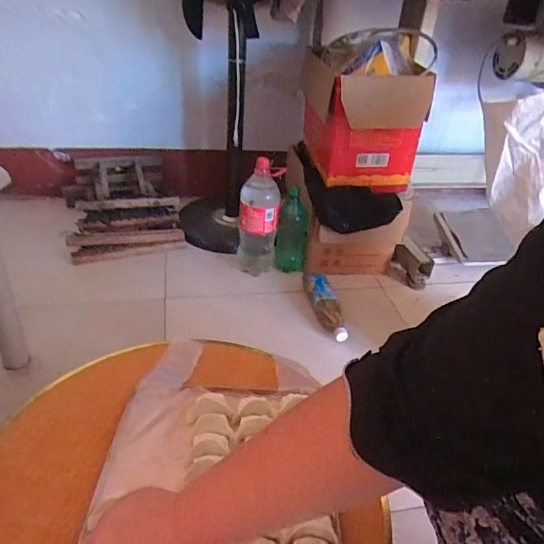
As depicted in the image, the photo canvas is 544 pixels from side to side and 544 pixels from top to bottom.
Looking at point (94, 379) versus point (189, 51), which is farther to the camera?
point (189, 51)

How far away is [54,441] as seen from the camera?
0.57m

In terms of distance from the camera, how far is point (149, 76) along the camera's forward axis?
1377mm

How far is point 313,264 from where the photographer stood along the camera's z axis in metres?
1.28

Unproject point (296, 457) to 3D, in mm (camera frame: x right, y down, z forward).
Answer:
(21, 158, 372)

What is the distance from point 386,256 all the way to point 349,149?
1.196 ft

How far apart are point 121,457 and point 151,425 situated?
2.13 inches

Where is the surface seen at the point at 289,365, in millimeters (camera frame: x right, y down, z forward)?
(28, 156, 727)

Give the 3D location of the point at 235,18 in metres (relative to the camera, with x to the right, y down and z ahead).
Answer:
(-0.087, -0.603, 1.039)

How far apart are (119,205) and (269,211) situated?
0.43 m

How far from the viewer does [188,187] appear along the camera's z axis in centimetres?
157.0

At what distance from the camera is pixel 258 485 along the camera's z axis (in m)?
0.37

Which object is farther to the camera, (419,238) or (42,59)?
(419,238)

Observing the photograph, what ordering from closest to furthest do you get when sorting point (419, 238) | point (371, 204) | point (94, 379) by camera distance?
point (94, 379), point (371, 204), point (419, 238)

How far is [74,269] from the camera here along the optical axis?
1171 millimetres

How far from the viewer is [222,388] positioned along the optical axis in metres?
0.65

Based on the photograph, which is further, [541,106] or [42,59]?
[42,59]

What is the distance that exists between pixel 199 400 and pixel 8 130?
1.23m

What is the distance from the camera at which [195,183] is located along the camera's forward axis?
1.55m

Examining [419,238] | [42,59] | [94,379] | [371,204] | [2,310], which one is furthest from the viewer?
[419,238]

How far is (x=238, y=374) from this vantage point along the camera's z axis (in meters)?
0.68

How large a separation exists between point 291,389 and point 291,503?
28.8cm

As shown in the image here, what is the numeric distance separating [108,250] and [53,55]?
1.984 feet
